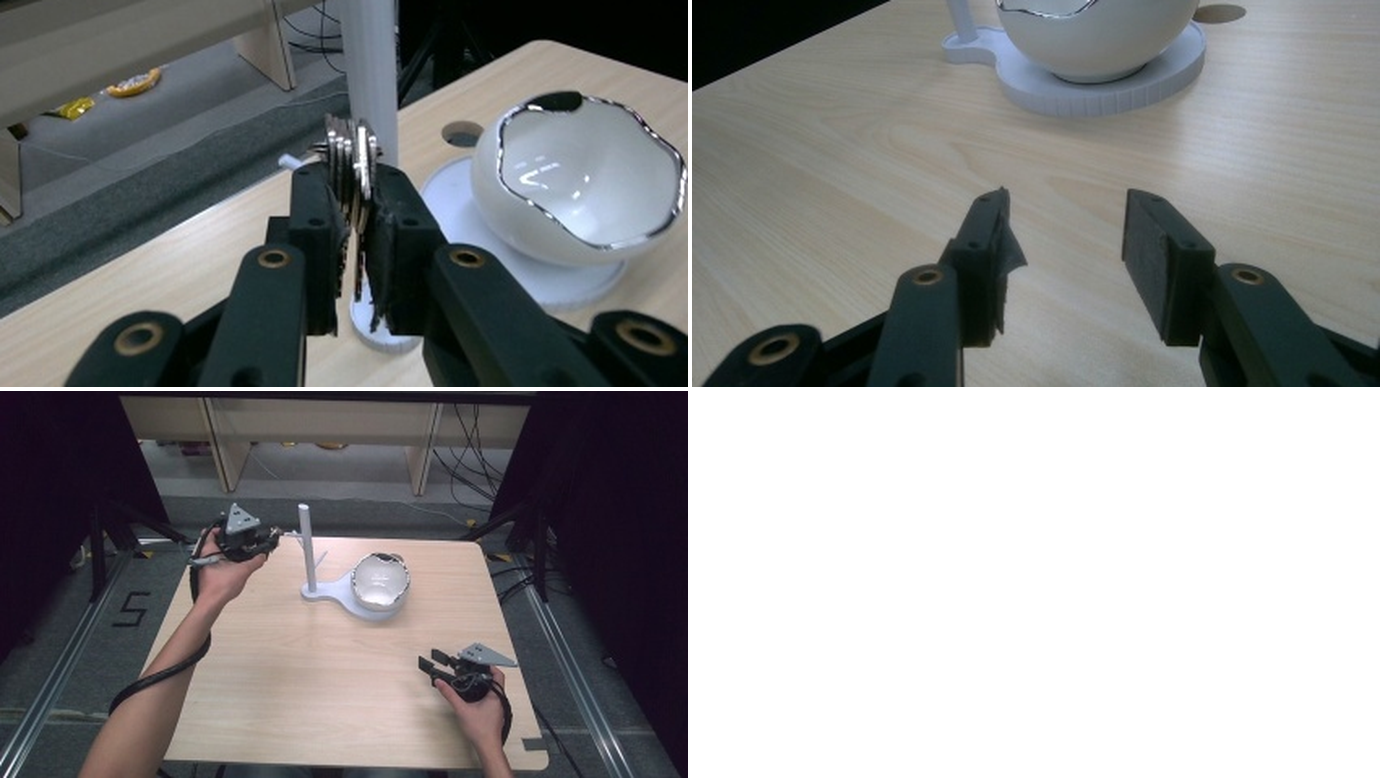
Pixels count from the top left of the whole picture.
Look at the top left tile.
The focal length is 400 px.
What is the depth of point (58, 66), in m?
1.252
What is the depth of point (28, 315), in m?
0.367
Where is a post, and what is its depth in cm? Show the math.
Location: (370, 64)
Endpoints: (346, 67), (395, 65)
Size in pixels = sqrt((395 - 346)**2 + (67 - 65)**2) = 49 px
Physical size ~ 2.3 cm
Depth = focal length * physical size / size in pixels = 400 * 2.3 / 49 = 18.8 cm
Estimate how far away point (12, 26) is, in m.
1.140
